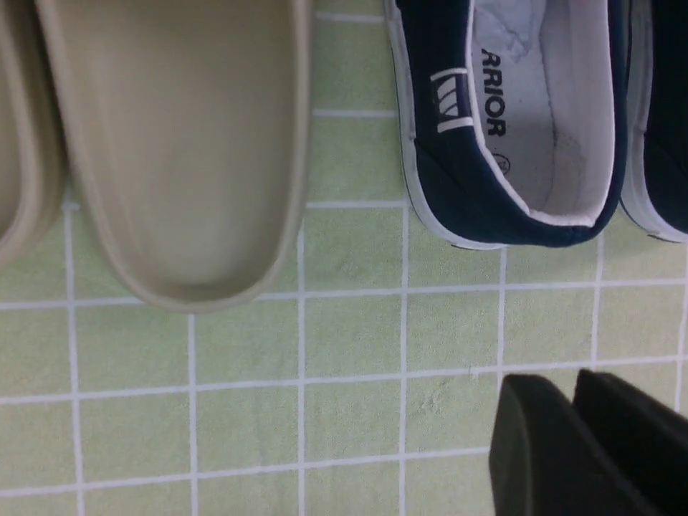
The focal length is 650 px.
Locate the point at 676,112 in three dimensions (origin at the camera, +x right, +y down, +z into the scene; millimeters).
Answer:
(127, -56, 257)

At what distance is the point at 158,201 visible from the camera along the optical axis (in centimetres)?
25.0

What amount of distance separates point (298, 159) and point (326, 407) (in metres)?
0.115

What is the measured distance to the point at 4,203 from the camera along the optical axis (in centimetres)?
23.1

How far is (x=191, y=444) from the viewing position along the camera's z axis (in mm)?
278

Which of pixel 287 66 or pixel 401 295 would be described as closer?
pixel 287 66

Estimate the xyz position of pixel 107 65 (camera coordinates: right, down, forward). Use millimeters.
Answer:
(-88, -72, 239)

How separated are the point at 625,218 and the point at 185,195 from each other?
20.6cm

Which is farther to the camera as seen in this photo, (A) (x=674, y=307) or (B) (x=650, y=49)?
(A) (x=674, y=307)

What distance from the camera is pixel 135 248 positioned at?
0.807ft

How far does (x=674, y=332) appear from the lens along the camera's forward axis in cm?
32.9

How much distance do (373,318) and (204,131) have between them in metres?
0.110

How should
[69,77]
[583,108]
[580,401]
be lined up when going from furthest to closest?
[583,108]
[69,77]
[580,401]

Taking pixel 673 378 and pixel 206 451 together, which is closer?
pixel 206 451

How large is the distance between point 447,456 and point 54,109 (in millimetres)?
227

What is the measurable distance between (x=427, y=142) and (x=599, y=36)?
0.239 feet

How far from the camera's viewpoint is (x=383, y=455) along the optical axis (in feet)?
0.984

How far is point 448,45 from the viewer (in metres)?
0.221

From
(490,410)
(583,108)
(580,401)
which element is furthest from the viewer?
(490,410)

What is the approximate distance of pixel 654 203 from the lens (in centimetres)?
28.0

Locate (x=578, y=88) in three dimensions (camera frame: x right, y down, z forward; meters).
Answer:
(0.091, -0.066, 0.258)

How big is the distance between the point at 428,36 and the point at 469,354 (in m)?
0.146

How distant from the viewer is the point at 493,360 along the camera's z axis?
1.010 ft
